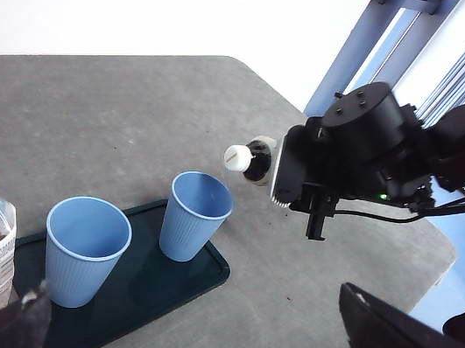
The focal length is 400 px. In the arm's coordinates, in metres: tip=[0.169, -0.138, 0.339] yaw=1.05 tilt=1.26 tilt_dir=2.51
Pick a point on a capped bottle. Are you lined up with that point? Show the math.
Capped bottle: at (241, 157)
Where the gripper would land if lowered vertically: below the picture
Offset right in the picture: about 0.090 m
Offset up in the picture: about 0.291 m
Picture right, in the arm's axes = (cos(yaw), sin(yaw)) = (cos(1.05), sin(1.05)) = (0.498, 0.867)
Picture up, in the arm's axes = (-sin(yaw), cos(yaw)) = (-0.867, 0.498)
Move = offset right * picture right + offset up * picture up = 0.090 * (0.498, 0.867) + 0.291 * (-0.867, 0.498) = (-0.207, 0.223) m
New position = tip + move = (0.169, -0.138) + (-0.207, 0.223) = (-0.038, 0.085) m
Distance to move = sqrt((-0.207)^2 + 0.223^2) = 0.304 m
Lined up (within 0.02 m)? 0.304 >= 0.02, so no
